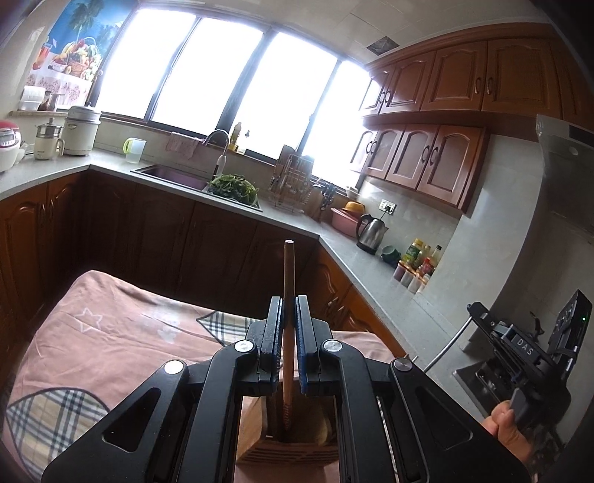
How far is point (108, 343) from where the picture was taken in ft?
0.878

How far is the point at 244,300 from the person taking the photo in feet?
4.581

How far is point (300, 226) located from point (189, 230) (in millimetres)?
619

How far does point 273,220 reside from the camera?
48.20 inches

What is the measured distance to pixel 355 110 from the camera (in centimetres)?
164.8

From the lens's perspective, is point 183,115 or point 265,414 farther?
point 183,115

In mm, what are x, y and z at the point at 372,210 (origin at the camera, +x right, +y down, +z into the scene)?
(710, -270, 1766)

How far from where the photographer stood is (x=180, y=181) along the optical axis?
4.388 ft

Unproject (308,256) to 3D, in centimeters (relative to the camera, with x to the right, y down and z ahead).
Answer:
(13.4, 7.5, 134.1)

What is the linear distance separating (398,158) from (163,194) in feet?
4.411

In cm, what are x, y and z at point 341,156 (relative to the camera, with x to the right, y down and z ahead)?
(49.1, -77.3, 189.0)

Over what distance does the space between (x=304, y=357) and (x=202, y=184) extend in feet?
4.778

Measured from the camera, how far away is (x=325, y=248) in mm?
1204

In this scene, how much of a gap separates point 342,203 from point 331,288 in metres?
0.968

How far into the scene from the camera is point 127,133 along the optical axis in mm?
1293

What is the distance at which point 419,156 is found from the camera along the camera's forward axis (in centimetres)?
104.0

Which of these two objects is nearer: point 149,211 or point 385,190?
point 149,211

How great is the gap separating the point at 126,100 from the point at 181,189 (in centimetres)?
128.0

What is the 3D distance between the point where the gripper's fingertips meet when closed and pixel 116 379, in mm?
311

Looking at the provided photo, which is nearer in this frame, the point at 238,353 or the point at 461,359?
the point at 238,353

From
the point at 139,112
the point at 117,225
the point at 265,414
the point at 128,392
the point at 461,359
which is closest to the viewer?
the point at 265,414

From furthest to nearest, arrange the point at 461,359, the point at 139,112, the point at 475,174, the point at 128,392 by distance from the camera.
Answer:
1. the point at 139,112
2. the point at 475,174
3. the point at 461,359
4. the point at 128,392

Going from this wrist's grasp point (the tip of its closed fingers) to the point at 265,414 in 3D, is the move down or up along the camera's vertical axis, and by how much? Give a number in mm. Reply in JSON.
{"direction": "down", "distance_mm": 131}

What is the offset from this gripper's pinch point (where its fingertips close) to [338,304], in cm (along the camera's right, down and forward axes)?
(22.8, 22.8, 83.3)

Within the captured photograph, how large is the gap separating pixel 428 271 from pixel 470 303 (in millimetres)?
397

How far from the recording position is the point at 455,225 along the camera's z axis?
39.66 inches

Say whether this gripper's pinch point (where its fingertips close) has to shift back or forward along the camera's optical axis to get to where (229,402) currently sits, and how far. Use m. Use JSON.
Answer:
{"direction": "back", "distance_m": 0.082}
